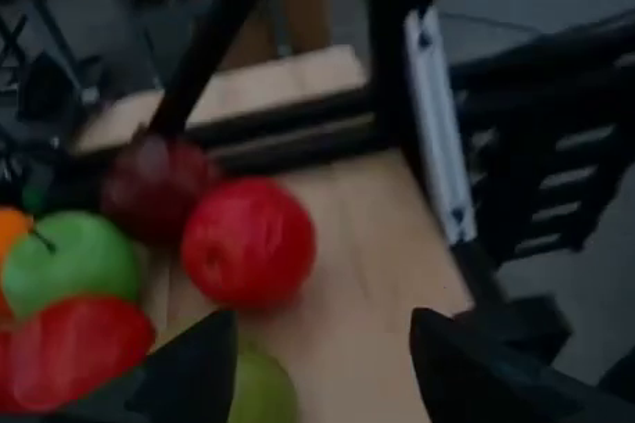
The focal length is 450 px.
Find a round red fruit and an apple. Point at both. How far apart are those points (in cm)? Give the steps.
Round red fruit: at (250, 235), depth: about 25.3 cm
Apple: at (74, 258), depth: about 27.3 cm
Gap in the image plane: about 11.0 cm
Depth gap = 27.3 - 25.3 = 2.0 cm
Total distance = sqrt(gap in the image plane^2 + depth gap^2) = sqrt(11.0^2 + 2.0^2) = 11.2 cm
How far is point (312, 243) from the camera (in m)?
0.277
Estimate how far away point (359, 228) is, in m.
0.338
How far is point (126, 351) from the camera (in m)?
0.231
